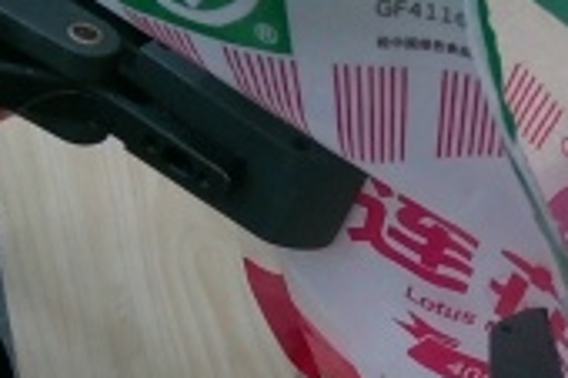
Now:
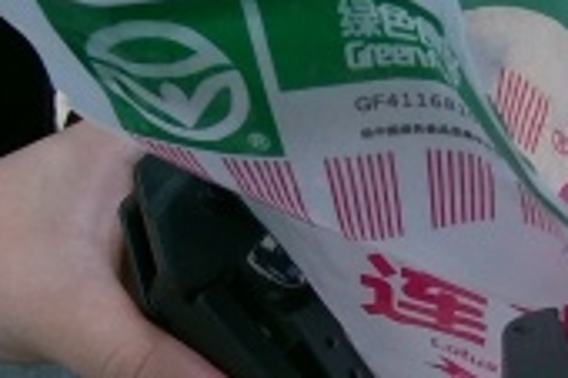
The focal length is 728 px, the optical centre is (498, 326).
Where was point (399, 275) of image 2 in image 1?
moved
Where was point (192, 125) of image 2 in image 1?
moved
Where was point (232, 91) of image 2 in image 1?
moved
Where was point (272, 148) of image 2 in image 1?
moved
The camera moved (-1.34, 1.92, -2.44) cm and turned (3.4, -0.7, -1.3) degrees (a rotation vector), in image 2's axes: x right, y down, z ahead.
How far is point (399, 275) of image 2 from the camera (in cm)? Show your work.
Same point in image 1: it moved, so can't triangulate
Depth ≈ 12.5 cm
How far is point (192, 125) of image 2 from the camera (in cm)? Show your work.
Same point in image 1: it moved, so can't triangulate
Depth ≈ 11.4 cm
